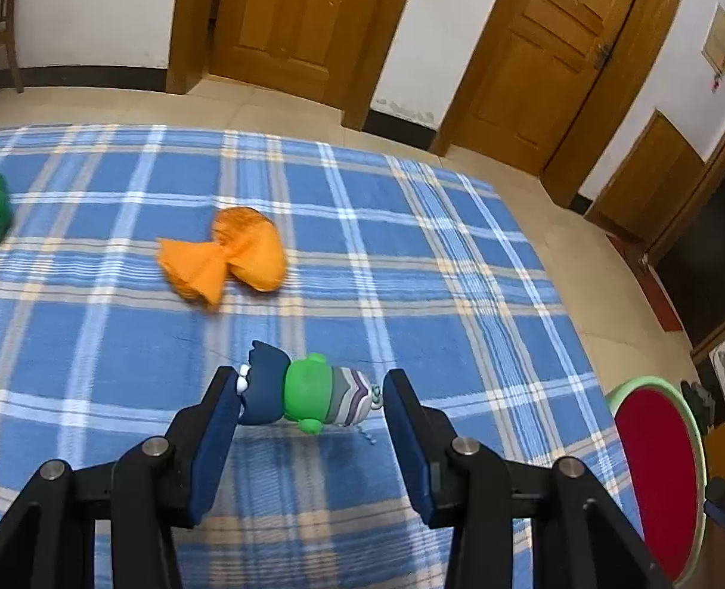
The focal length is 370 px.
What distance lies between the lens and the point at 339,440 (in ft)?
0.520

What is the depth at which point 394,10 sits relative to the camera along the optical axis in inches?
47.05

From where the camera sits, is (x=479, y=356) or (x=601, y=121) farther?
(x=601, y=121)

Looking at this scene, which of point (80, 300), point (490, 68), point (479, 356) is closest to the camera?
point (80, 300)

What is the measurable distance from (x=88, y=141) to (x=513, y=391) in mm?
376

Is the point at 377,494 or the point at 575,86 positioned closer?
the point at 377,494

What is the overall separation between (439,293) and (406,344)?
0.052m

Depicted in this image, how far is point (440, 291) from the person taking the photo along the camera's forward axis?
0.243m

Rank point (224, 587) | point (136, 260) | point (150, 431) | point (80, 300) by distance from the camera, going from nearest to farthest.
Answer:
1. point (224, 587)
2. point (150, 431)
3. point (80, 300)
4. point (136, 260)

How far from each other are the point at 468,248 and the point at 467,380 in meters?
0.121

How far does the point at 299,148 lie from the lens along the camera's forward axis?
0.305m

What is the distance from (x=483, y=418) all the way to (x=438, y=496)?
0.135 meters

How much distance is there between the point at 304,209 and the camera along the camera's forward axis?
252mm

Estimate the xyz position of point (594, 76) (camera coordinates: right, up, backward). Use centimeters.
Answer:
(143.3, 124.7, -156.4)

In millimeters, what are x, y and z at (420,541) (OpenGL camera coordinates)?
(30, -112, -138)

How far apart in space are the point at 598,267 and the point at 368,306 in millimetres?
1936

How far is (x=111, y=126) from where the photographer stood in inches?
9.76

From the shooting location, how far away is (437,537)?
141mm

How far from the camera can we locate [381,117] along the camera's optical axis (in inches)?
62.69

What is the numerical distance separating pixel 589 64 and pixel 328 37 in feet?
4.950

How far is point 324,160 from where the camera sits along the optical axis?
304mm

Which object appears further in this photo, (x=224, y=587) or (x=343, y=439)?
(x=343, y=439)

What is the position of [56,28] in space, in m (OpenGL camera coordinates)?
(-1.479, 1.351, -0.963)
